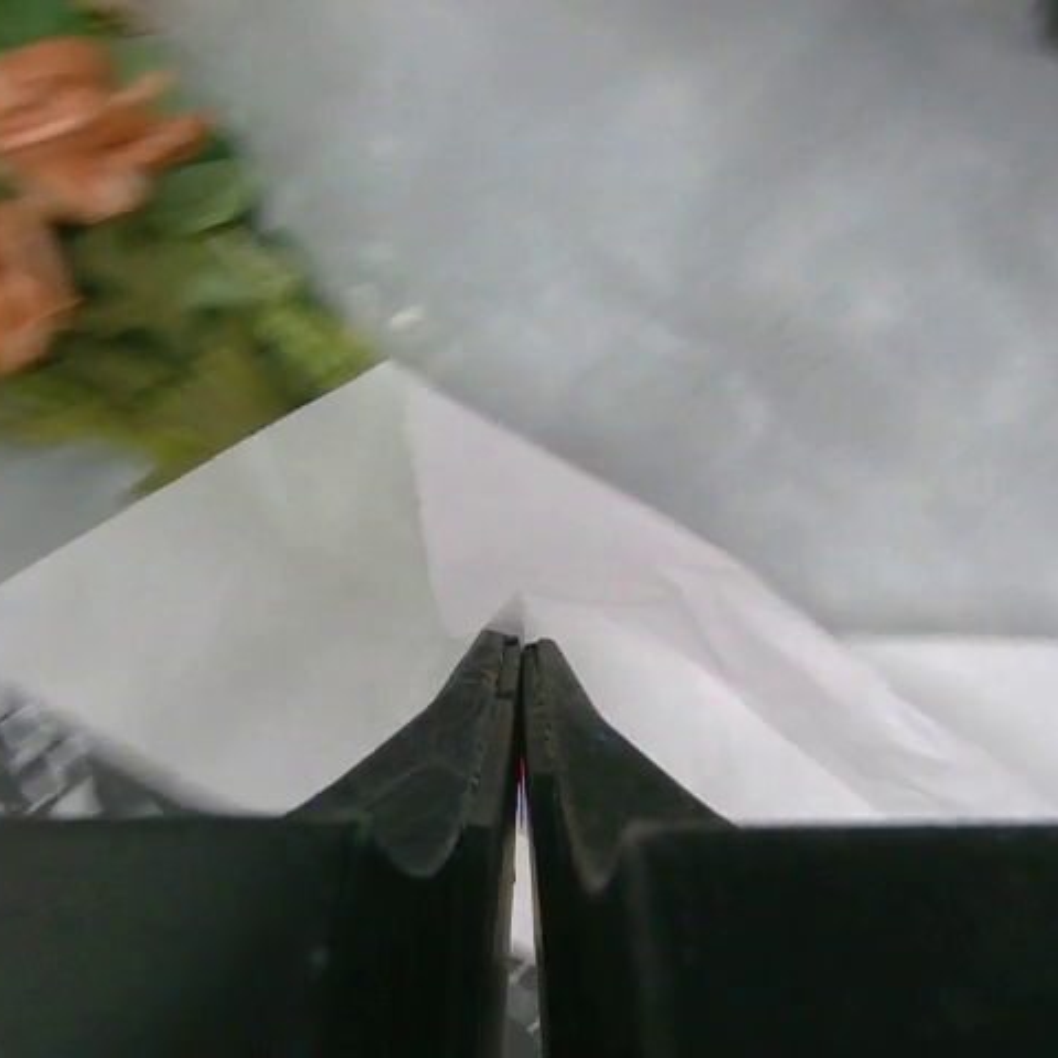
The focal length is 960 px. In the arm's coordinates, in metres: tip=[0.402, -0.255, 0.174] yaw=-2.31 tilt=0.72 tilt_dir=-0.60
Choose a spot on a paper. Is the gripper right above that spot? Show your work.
Paper: pixel (243, 629)
Spot straight below the gripper: (584, 518)
Offset right in the picture ≈ -0.111 m
Offset up in the picture ≈ -0.039 m
Picture right, in the arm's axes = (cos(yaw), sin(yaw)) = (cos(-2.31), sin(-2.31)) = (-0.674, -0.739)
Picture up, in the arm's axes = (-sin(yaw), cos(yaw)) = (0.739, -0.674)
Move = offset right × picture right + offset up × picture up = -0.111 × (-0.674, -0.739) + (-0.039) × (0.739, -0.674) = (0.046, 0.108) m
Goal = tip + move = (0.402, -0.255) + (0.046, 0.108) = (0.448, -0.147) m
Distance to move = √(0.046² + 0.108²) = 0.117 m
Lined up (within 0.02 m)? 0.117 ≥ 0.02, so no
